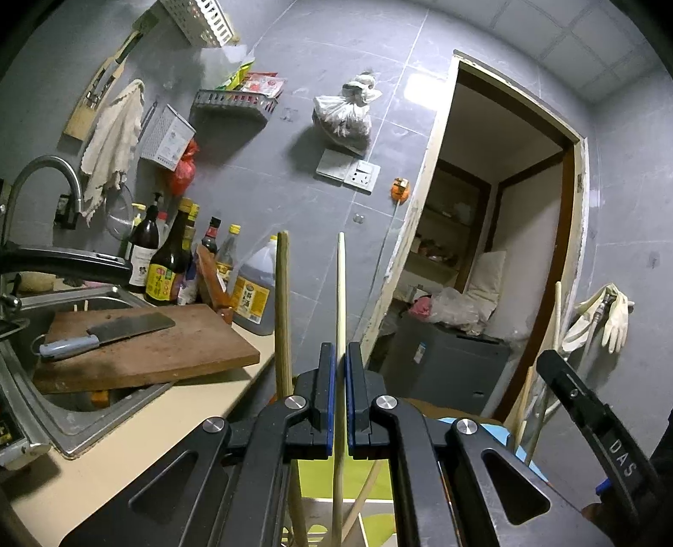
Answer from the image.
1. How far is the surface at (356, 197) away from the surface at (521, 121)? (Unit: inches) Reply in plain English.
The estimated distance from the surface at (521, 121) to the surface at (356, 197) is 58.9in.
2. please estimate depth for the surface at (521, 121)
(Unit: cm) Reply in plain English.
The z-distance from the camera to the surface at (521, 121) is 120.2cm.
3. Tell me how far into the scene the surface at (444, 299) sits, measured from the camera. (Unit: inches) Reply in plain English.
The distance between the lens and the surface at (444, 299) is 50.9in.
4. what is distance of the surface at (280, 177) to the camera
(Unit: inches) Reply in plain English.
The estimated depth of the surface at (280, 177) from the camera is 28.5in.
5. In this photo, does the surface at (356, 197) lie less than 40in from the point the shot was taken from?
Yes
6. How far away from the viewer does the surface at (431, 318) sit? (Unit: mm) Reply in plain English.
The surface at (431, 318) is at a depth of 1241mm.
